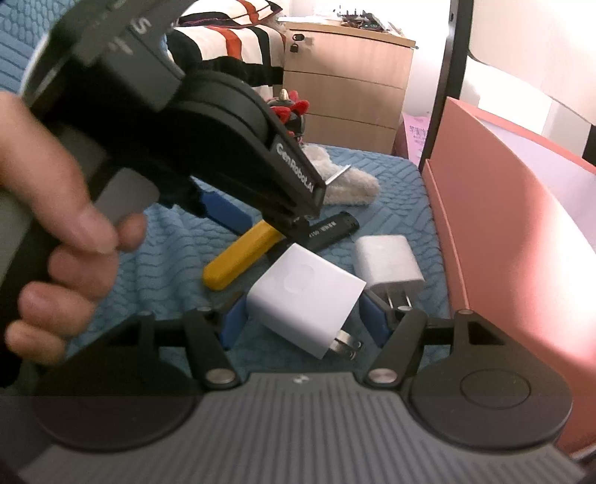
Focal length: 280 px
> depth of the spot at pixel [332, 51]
approximately 28.9 in
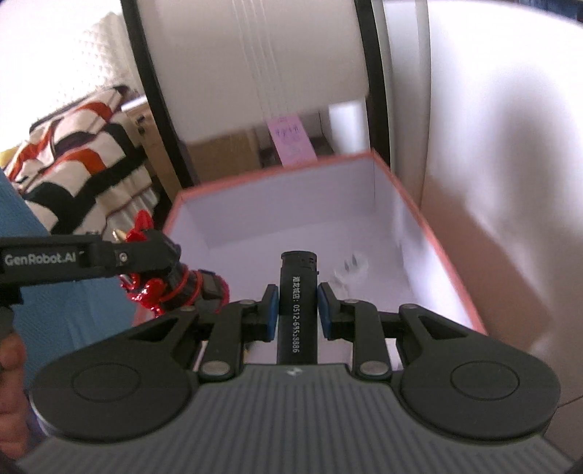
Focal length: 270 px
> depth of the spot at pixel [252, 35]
approximately 11.6 in
